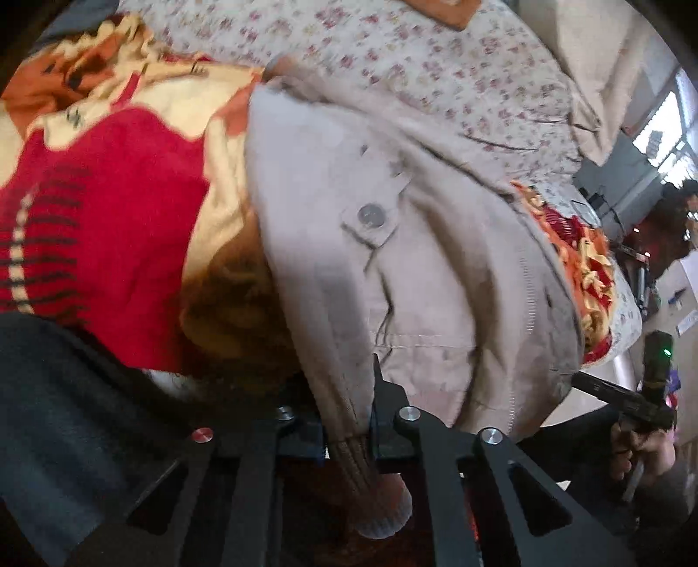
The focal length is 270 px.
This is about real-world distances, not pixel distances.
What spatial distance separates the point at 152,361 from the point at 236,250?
6.8 cm

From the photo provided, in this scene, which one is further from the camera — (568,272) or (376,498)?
(568,272)

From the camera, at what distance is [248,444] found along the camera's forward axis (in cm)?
6.2

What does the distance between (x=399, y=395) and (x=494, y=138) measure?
0.710 meters

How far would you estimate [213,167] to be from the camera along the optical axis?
0.116 m

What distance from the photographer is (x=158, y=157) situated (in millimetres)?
100

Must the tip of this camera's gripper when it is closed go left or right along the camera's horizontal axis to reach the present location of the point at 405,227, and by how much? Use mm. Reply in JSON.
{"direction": "right", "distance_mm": 39}

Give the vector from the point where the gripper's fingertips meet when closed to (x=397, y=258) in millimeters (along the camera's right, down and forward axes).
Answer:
(30, -56, 36)

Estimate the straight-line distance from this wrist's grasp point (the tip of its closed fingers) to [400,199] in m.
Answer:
0.128

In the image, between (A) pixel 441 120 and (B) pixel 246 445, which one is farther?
(A) pixel 441 120

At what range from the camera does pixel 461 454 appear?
62mm

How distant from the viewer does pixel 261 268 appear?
105 millimetres

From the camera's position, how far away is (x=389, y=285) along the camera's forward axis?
0.156 meters

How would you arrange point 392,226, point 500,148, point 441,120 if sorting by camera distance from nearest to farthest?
point 392,226, point 441,120, point 500,148

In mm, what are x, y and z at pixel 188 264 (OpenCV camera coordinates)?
(-66, -11, 96)

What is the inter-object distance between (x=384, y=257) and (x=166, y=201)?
0.126 meters

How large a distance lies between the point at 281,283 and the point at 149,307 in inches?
2.55

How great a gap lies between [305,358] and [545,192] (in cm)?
82.9

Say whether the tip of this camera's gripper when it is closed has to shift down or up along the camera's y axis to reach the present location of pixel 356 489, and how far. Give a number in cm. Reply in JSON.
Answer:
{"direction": "down", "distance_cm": 3.2}

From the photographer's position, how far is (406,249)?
17.3 cm

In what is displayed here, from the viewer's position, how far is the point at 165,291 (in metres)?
0.097

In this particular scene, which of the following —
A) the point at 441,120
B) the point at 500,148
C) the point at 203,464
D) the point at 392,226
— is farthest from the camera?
the point at 500,148

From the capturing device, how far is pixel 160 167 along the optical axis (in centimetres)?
9.7

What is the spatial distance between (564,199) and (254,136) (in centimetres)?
85.3

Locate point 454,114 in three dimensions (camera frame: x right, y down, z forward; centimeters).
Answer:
(24.1, -40.6, 48.1)

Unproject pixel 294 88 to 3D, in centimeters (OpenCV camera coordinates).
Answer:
(-5.7, -21.3, 21.7)

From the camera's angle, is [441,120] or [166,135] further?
[441,120]
